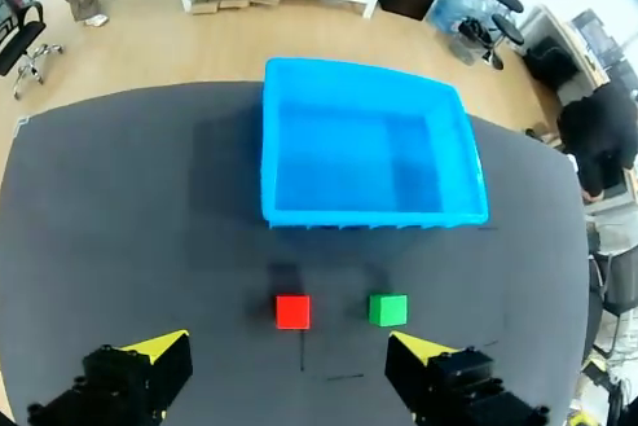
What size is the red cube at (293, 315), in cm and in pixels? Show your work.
True size ≈ 3.1 cm
Edges: (293, 295), (293, 329)
Size in the image = 329 − 295 = 34 px
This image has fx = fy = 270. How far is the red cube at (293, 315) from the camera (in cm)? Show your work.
Depth = focal length × true size ÷ size in the image = 270 × 3.1 ÷ 34 = 24.6 cm
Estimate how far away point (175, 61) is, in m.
1.103
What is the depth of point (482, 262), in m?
0.294
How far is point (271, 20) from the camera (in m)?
1.176
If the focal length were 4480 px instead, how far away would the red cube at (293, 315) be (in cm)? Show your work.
Depth = focal length × true size ÷ size in the image = 4480 × 3.1 ÷ 34 = 408.5 cm
